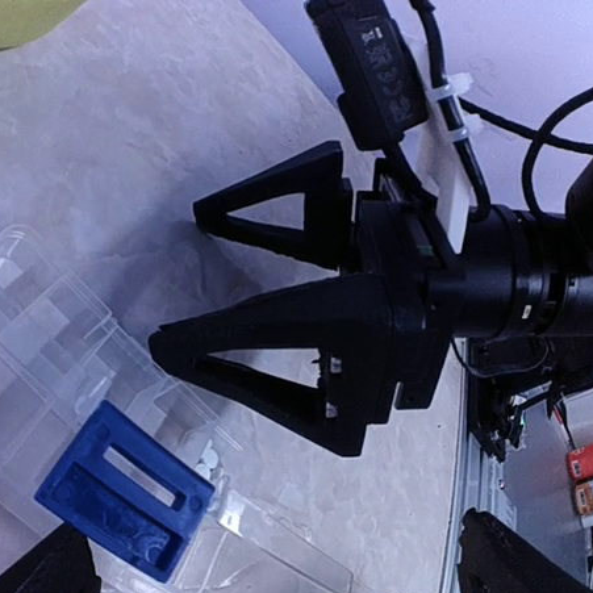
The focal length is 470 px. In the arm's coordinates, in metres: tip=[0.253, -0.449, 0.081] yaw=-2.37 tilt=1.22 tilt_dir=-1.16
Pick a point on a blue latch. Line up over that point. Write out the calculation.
Blue latch: pixel (145, 529)
Going straight down, the gripper lands at: (128, 559)
Error right in the picture ≈ -0.021 m, ignoring height (the point only appears right of the landing spot because of the viewpoint)
Error up in the picture ≈ 0.003 m
Picture right, in the arm's axes = (cos(yaw), sin(yaw)) = (cos(-2.37), sin(-2.37)) = (-0.717, -0.697)
Picture up, in the arm's axes = (-sin(yaw), cos(yaw)) = (0.697, -0.717)
Move = error right × picture right + error up × picture up = -0.021 × (-0.717, -0.697) + 0.003 × (0.697, -0.717) = (0.017, 0.012) m
New position = tip + move = (0.253, -0.449) + (0.017, 0.012) = (0.270, -0.437) m
Distance to move = √(0.017² + 0.012²) = 0.021 m
Lined up before the move (within 0.02 m)? 0.021 ≥ 0.02, so no
